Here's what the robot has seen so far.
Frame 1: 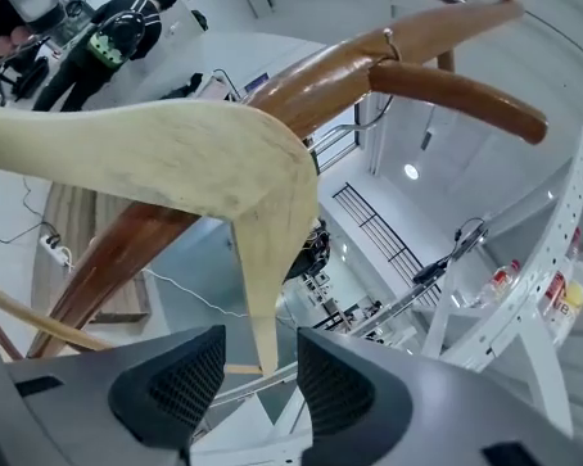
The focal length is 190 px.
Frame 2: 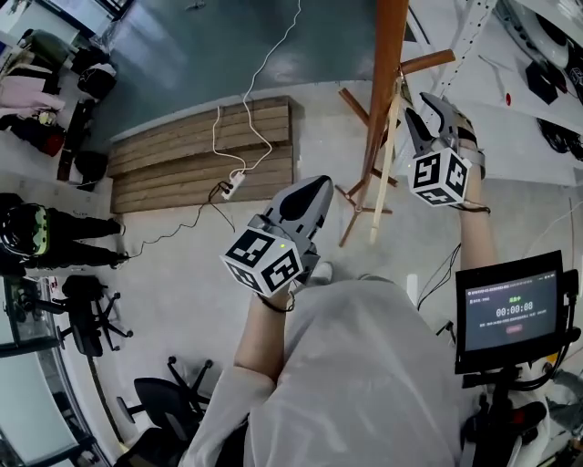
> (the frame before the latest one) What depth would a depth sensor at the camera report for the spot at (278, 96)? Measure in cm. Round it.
The z-distance from the camera to the spot at (278, 96) is 10 cm.
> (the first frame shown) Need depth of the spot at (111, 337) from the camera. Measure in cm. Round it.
The distance from the camera to the spot at (111, 337) comes out to 91 cm.
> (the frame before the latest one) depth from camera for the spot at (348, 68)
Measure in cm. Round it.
Seen from the camera, the spot at (348, 68) lies at a depth of 11 cm.
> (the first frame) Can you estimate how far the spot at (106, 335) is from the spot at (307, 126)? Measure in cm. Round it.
Between the spot at (307, 126) and the spot at (106, 335), the distance is 168 cm.
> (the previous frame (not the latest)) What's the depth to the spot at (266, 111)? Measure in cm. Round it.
From where the picture was taken, the spot at (266, 111) is about 10 cm away.
